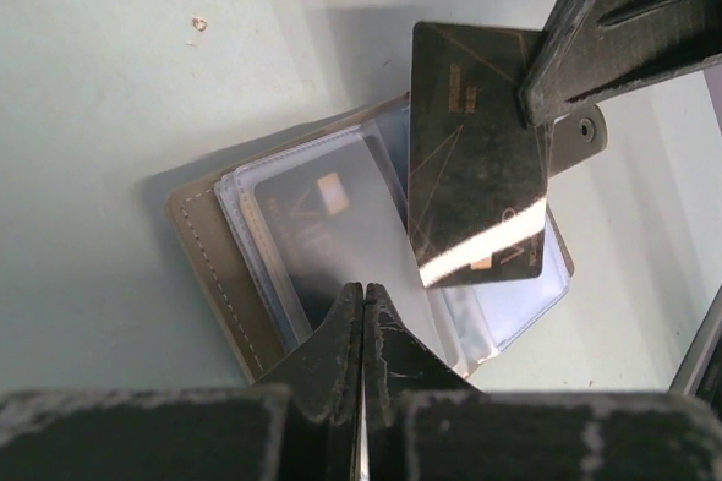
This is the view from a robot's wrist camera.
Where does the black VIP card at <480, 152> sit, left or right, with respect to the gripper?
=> right
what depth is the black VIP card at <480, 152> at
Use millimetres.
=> 175
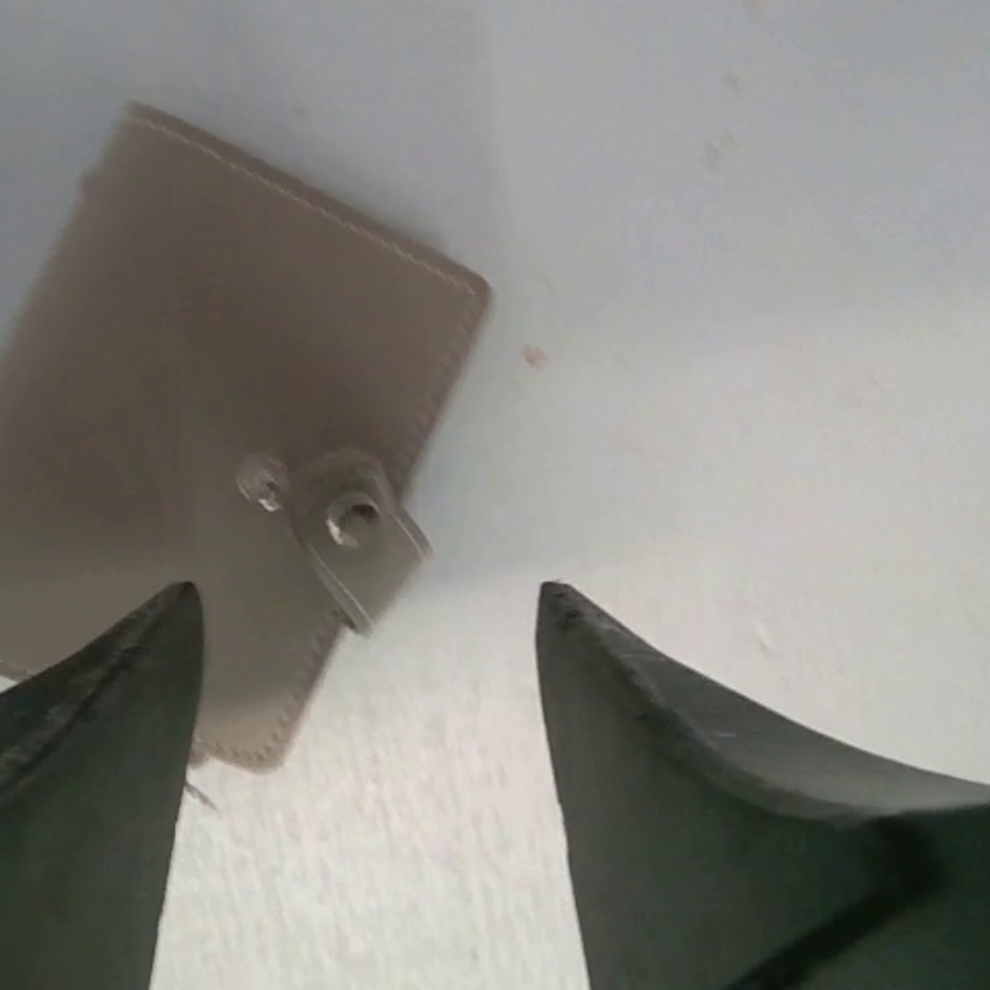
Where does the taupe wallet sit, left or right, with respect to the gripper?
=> left
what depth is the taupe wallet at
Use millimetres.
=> 160
